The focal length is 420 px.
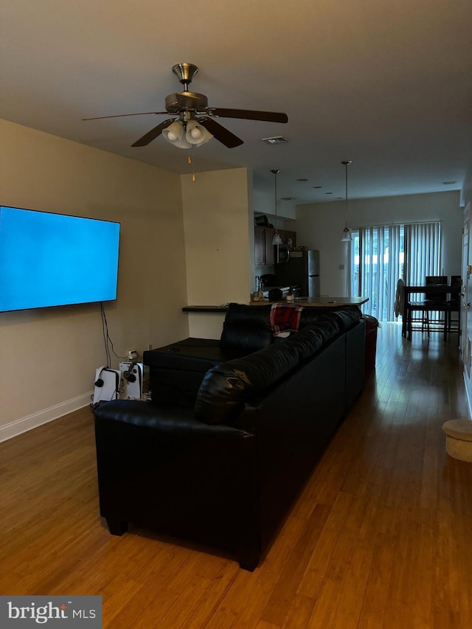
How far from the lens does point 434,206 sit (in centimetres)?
827

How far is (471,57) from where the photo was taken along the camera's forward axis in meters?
2.58

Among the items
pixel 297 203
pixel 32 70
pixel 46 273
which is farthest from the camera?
pixel 297 203

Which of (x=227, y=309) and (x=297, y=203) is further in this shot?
(x=297, y=203)

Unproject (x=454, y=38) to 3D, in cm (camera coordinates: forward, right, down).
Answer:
(236, 123, -155)

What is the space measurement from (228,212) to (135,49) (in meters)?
3.26

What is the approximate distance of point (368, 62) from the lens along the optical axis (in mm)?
2615

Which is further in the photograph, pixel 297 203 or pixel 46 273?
pixel 297 203

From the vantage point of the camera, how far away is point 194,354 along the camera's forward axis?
4.16m

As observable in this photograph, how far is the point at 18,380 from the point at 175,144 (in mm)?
2420

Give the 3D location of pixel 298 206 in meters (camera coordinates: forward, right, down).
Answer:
(9.55, 1.42, -2.45)

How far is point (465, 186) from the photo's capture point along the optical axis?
6090mm

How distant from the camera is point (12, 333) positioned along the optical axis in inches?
139

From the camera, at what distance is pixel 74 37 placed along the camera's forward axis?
228 centimetres

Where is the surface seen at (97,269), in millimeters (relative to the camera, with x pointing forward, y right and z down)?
(4148, -1366, -444)

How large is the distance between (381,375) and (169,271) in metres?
3.00

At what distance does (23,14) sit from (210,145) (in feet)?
7.95

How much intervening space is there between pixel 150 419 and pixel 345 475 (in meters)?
1.45

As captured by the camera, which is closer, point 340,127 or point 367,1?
point 367,1

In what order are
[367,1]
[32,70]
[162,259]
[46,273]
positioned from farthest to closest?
[162,259] → [46,273] → [32,70] → [367,1]

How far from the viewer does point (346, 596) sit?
175 centimetres

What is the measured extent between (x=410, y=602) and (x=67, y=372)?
11.1 ft

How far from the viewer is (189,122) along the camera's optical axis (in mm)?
2459
